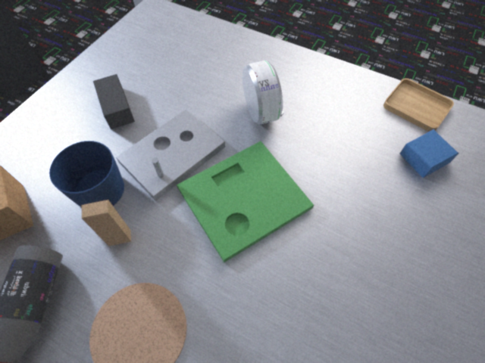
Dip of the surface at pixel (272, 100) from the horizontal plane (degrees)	61
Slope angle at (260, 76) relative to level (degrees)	11
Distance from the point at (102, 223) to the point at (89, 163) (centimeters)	12.7
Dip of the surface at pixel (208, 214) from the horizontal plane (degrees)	0
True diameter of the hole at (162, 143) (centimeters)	2.4
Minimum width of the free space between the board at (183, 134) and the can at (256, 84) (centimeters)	5.4
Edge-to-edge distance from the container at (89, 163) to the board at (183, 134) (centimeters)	0.9
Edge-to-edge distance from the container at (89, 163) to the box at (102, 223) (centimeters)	3.0
